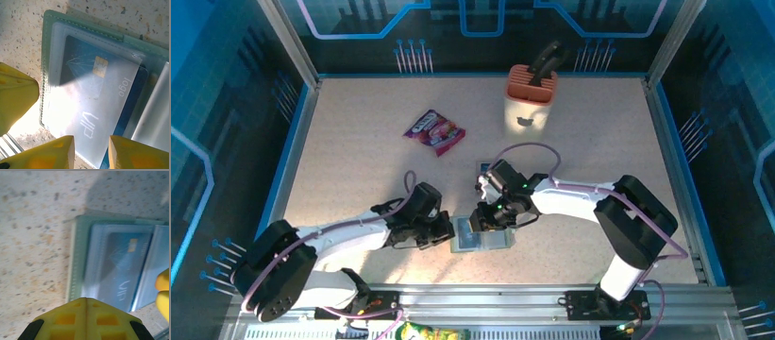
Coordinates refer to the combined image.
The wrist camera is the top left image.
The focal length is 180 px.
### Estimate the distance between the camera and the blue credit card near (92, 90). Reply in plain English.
Somewhere near 11.2 centimeters.

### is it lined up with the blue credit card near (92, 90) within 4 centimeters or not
yes

